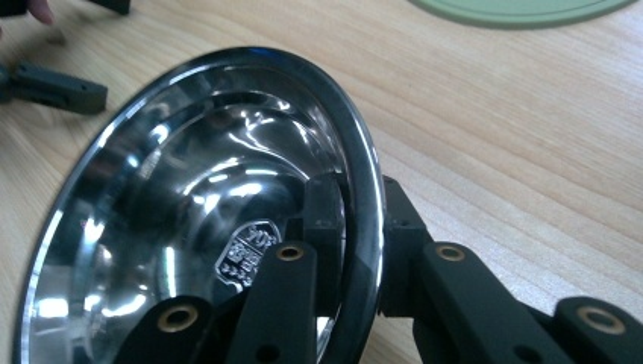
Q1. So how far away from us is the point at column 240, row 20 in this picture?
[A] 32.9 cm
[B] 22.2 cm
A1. [B] 22.2 cm

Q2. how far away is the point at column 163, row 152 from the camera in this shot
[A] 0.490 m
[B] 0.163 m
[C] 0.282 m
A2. [B] 0.163 m

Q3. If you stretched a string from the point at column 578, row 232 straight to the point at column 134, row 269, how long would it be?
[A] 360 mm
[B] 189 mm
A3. [B] 189 mm

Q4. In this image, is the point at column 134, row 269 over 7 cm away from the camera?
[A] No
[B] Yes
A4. [B] Yes

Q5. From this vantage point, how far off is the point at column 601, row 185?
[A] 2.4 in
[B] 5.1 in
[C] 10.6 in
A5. [B] 5.1 in

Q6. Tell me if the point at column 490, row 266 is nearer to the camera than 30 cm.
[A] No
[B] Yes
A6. [B] Yes

